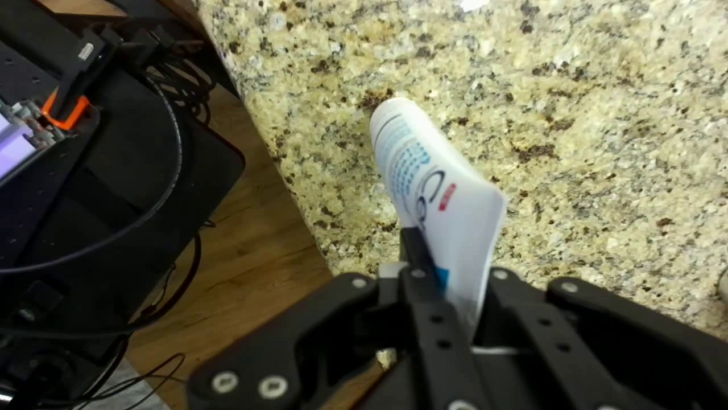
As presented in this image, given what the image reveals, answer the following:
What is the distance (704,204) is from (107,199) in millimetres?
574

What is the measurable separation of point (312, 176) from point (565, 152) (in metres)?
0.198

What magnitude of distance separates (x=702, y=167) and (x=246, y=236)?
1166 millimetres

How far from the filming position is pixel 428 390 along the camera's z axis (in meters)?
0.074

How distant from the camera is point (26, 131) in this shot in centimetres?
38.0

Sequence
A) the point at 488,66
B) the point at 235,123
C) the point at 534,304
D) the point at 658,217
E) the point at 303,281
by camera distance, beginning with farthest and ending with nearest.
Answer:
the point at 303,281 > the point at 235,123 > the point at 658,217 > the point at 488,66 > the point at 534,304

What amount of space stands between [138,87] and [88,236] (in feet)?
0.614

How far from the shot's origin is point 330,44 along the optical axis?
0.951 feet

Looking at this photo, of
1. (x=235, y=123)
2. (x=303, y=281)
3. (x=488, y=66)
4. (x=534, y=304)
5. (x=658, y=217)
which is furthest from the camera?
(x=303, y=281)

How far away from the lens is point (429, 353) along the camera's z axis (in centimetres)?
8.6

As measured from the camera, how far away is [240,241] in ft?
4.299

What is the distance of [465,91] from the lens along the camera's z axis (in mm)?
305

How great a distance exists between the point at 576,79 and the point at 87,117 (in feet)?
1.445

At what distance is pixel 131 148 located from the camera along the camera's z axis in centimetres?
43.5

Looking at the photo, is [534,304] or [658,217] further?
[658,217]

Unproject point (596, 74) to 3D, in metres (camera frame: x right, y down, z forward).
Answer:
(0.168, -0.096, 0.302)

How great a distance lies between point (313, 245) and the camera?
4.346ft

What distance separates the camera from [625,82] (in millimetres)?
305

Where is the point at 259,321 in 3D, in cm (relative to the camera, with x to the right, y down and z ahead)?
(-36.0, 39.5, 144.3)

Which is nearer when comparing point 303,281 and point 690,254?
point 690,254

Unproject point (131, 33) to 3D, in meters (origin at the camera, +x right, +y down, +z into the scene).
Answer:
(-0.243, -0.182, 0.437)

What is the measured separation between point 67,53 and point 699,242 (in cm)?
59.7

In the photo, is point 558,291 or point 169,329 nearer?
point 558,291
